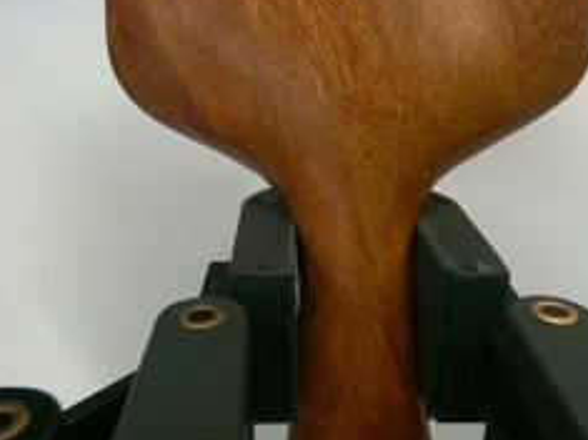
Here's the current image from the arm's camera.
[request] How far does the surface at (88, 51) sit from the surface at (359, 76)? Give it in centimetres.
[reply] Going straight from the surface at (359, 76) to the surface at (88, 51) covers 26.8 centimetres.
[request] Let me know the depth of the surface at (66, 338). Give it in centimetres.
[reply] The distance between the lens and the surface at (66, 338) is 18.5 centimetres.
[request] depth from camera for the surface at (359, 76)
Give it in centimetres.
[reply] Relative to the camera, the surface at (359, 76) sits at a depth of 9.1 centimetres.
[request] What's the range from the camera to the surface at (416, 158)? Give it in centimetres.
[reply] The distance from the camera to the surface at (416, 158) is 9.3 centimetres.
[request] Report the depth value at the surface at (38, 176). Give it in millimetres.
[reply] The surface at (38, 176) has a depth from the camera of 243 millimetres.
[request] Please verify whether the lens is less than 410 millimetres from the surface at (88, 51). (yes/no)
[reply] yes
